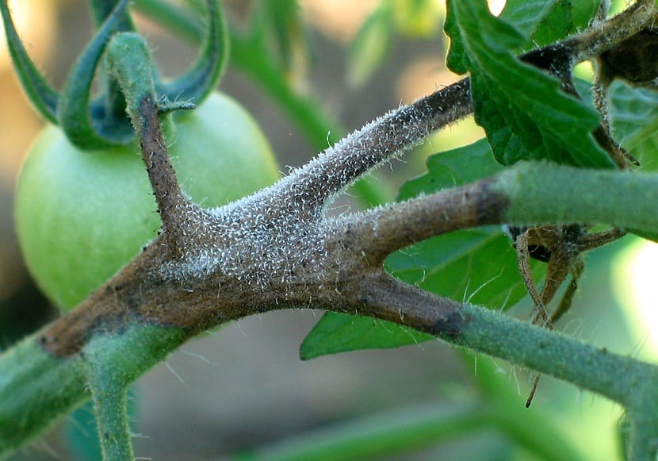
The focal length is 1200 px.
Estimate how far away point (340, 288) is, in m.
0.164
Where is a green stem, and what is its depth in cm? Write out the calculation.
Location: (110, 412)
Endpoints: (93, 358), (120, 460)
Size in pixels = sqrt((120 - 93)^2 + (460 - 358)^2) = 106 px
True size: about 1.5 cm
Distance from the camera = focal length * true size / size in pixels = 1200 * 1.5 / 106 = 17.0 cm
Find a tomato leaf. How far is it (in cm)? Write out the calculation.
Location: (434, 263)
Endpoints: (306, 359), (501, 168)
Size in pixels = sqrt((501 - 306)^2 + (359 - 168)^2) = 273 px
True size: about 4.5 cm
Distance from the camera = focal length * true size / size in pixels = 1200 * 4.5 / 273 = 19.8 cm
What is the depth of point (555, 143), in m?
0.156
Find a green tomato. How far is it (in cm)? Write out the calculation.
Location: (120, 195)
Endpoints: (22, 245), (260, 131)
Size in pixels = sqrt((260 - 22)^2 + (245 - 131)^2) = 264 px
True size: about 4.7 cm
Distance from the camera = focal length * true size / size in pixels = 1200 * 4.7 / 264 = 21.4 cm
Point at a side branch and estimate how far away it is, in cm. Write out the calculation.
Location: (374, 145)
Endpoints: (277, 201), (469, 90)
Size in pixels = sqrt((469 - 277)^2 + (201 - 90)^2) = 222 px
True size: about 3.2 cm
Distance from the camera = focal length * true size / size in pixels = 1200 * 3.2 / 222 = 17.3 cm
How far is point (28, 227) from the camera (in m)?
0.223
